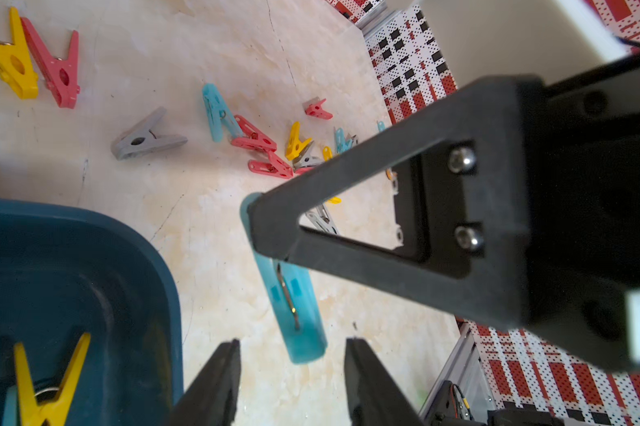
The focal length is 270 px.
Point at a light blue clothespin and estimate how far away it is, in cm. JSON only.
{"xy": [285, 279], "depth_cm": 9.3}
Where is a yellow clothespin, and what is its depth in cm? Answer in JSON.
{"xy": [7, 56], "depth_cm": 15.9}
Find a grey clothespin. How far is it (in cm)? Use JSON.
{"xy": [139, 142], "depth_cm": 20.5}
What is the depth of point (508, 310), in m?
0.072
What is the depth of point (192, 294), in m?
0.207
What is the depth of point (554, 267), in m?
0.067
